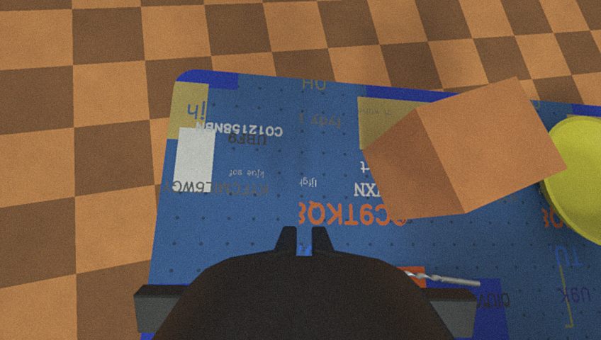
The horizontal and vertical correction to target the bowl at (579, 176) is 20 cm to the right and 2 cm up.
The horizontal and vertical correction to target the drill bit is 9 cm to the right and 4 cm down.
The horizontal and vertical correction to target the spot at (330, 90) is 2 cm to the right and 8 cm up.
The horizontal and vertical correction to target the block is 7 cm to the right and 4 cm up.
The horizontal and vertical correction to target the spot at (583, 1) is 25 cm to the right and 16 cm up.
The horizontal and vertical correction to target the spot at (259, 163) is 3 cm to the left and 3 cm up.
